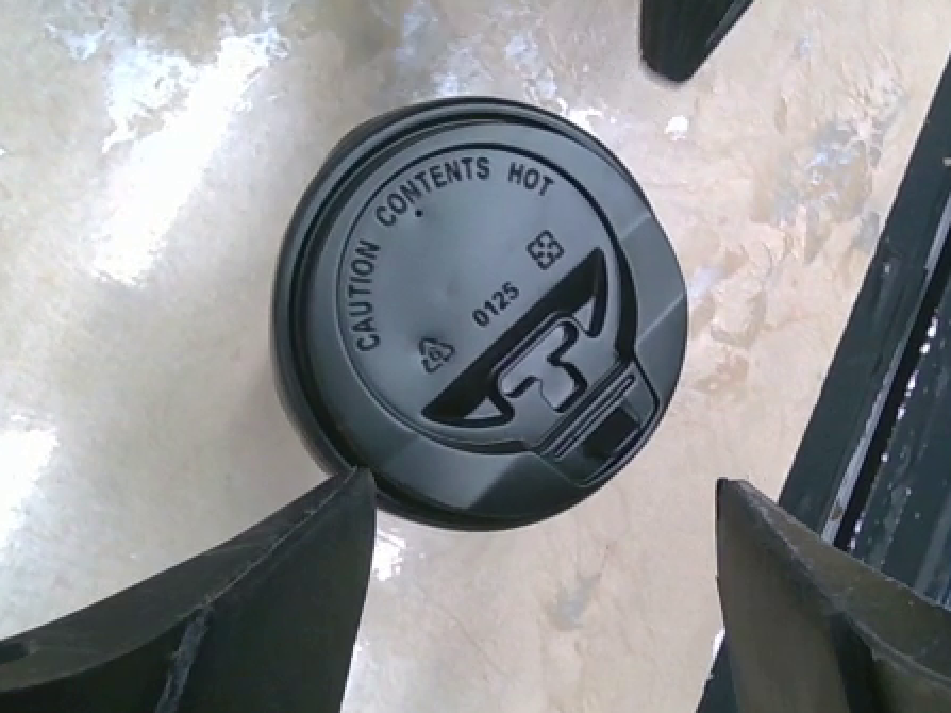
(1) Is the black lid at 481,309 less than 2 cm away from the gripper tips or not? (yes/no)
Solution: no
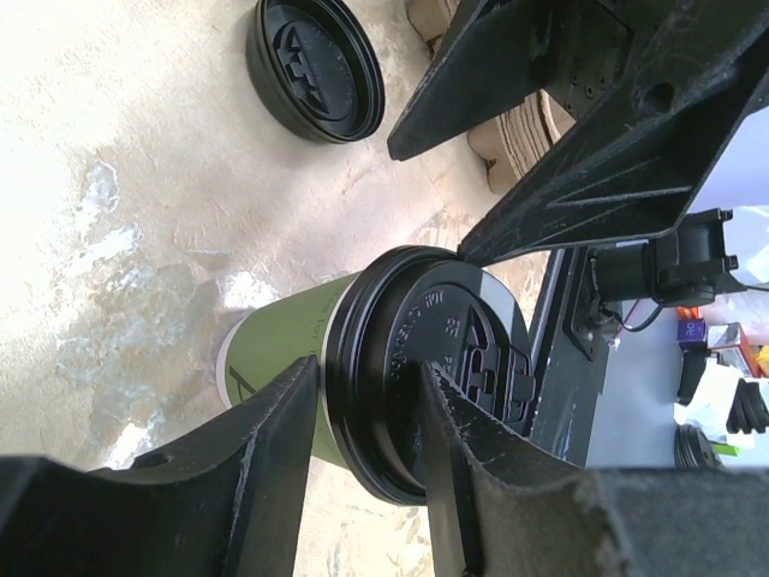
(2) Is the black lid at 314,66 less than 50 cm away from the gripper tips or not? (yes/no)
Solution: yes
